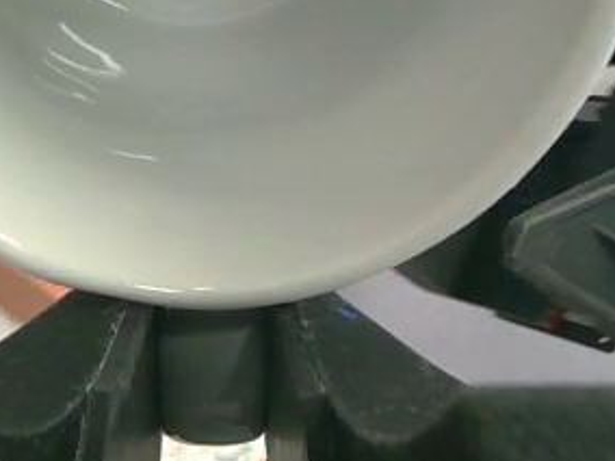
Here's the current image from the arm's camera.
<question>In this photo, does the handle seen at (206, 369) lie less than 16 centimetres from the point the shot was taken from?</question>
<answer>yep</answer>
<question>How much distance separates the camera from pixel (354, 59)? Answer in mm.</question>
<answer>125 millimetres</answer>
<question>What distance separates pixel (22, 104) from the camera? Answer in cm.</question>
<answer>11.4 centimetres</answer>
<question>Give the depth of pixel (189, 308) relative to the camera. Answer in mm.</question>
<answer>105 millimetres</answer>
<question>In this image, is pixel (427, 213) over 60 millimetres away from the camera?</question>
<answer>yep</answer>
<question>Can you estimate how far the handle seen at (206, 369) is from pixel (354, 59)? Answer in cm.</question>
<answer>4.9 centimetres</answer>
